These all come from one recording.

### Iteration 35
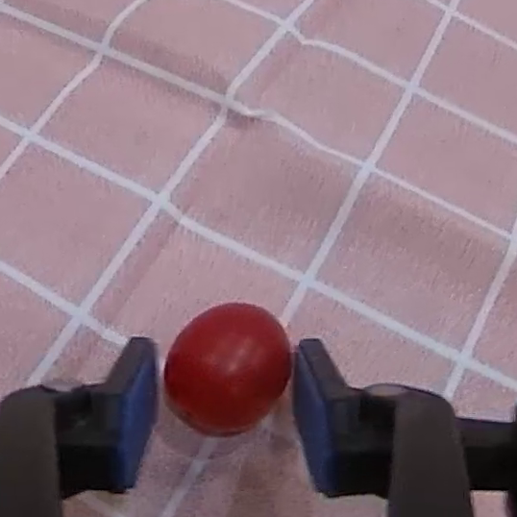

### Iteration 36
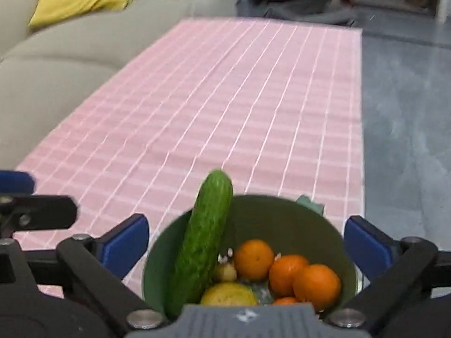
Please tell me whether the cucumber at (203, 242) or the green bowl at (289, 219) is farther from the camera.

The green bowl

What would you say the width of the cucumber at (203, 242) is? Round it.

4 cm

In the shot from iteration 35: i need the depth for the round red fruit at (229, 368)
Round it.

15 cm

